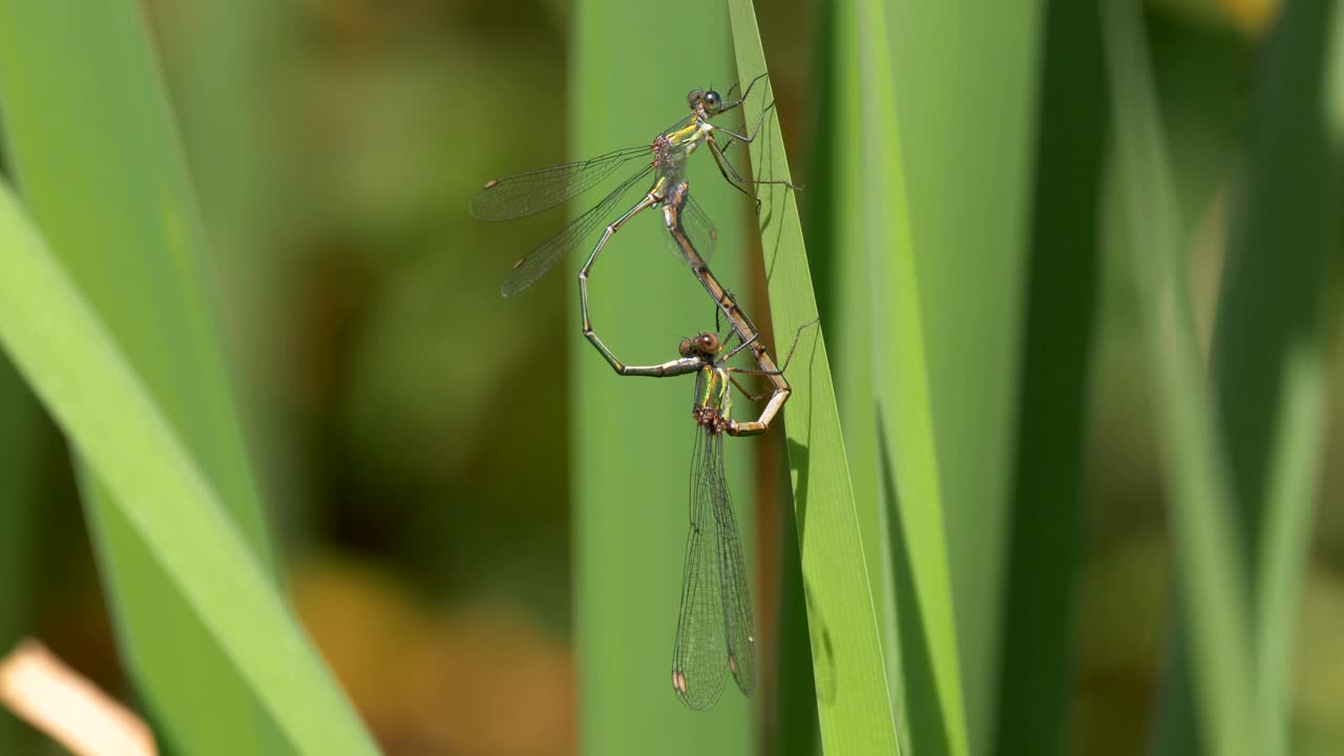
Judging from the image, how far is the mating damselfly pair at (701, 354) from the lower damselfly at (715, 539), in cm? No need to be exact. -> 2 centimeters.
